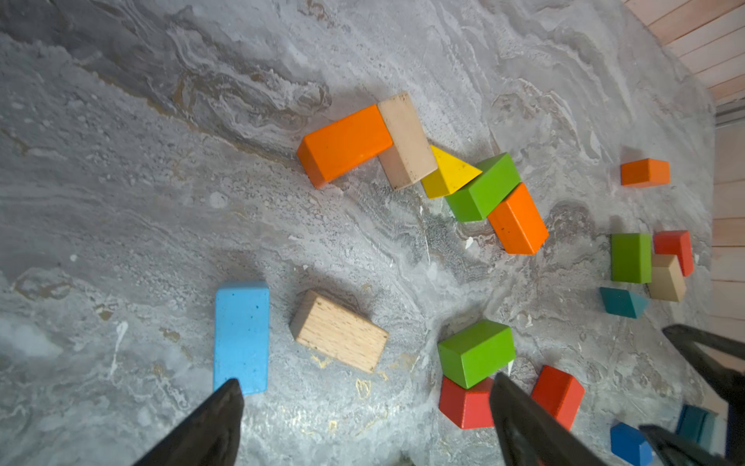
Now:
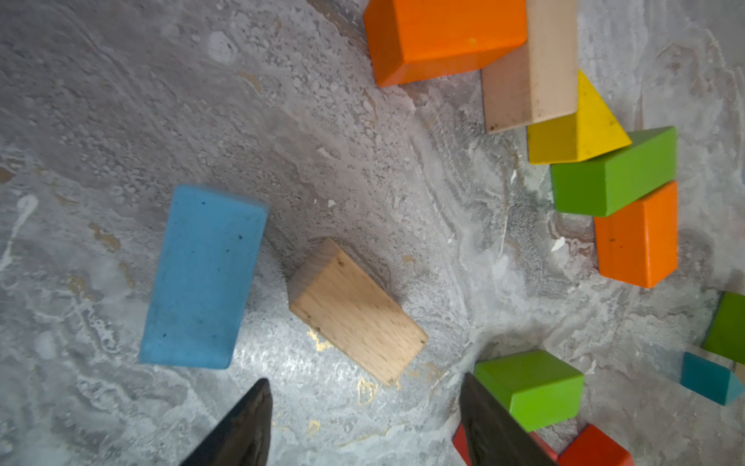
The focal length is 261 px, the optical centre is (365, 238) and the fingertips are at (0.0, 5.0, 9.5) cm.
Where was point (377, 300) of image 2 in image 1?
[348, 319]
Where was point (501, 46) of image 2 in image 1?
[379, 151]
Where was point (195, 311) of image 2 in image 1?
[240, 358]
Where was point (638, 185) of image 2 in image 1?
[497, 194]
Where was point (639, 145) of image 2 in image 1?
[487, 171]
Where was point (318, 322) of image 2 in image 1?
[314, 343]
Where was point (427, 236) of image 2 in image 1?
[375, 267]
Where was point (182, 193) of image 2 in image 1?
[221, 293]
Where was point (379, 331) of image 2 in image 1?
[354, 338]
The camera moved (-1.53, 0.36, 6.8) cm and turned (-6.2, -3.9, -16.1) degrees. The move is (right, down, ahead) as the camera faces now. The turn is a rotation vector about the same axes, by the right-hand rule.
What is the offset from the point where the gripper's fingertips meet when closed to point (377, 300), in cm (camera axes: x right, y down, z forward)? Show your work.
Match in image 1: (348, 319)
Lens distortion: small
With the camera's turn undone = (348, 319) rotated by (6.2, 3.9, 16.1) degrees = (349, 284)
Shift in x = 349 − 377 = -28 px
Pixels from centre = 349 − 365 = -16 px
Depth = (focal length × move right − pixels from centre × move ahead) / shift = (261 × (-1.53) − (-16) × 6.8) / (-28) = (-399.33 − (-108.8)) / (-28) = -290.53 / (-28) = 10.4 cm
Right of the camera ≈ 0.5 cm
Down from the camera ≈ 2.3 cm
From the fingertips = (right, down, depth) − fingertips = (0.5, 2.3, 10.4) − (0.0, 5.0, 9.5) = (0.5, -2.7, 0.9) cm
If I closed now, would that point be between the fingertips? no
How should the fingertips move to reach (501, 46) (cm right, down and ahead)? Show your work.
Match in image 1: (379, 151)
Lens distortion: small
With the camera's turn undone = (379, 151) rotated by (6.2, 3.9, 16.1) degrees = (427, 128)
Shift in y = 128 − 46 = 82 px
Pixels from centre = 128 − 238 = -110 px
Depth = (focal length × move down − pixels from centre × move ahead) / shift = (261 × 0.36 − (-110) × 6.8) / 82 = (93.96 − (-748)) / 82 = 841.96 / 82 = 10.3 cm
Right of the camera ≈ 5.4 cm
Down from the camera ≈ -7.1 cm
From the fingertips = (right, down, depth) − fingertips = (5.4, -7.1, 10.3) − (0.0, 5.0, 9.5) = (5.4, -12.1, 0.8) cm
If I closed now, would that point be between the fingertips? no
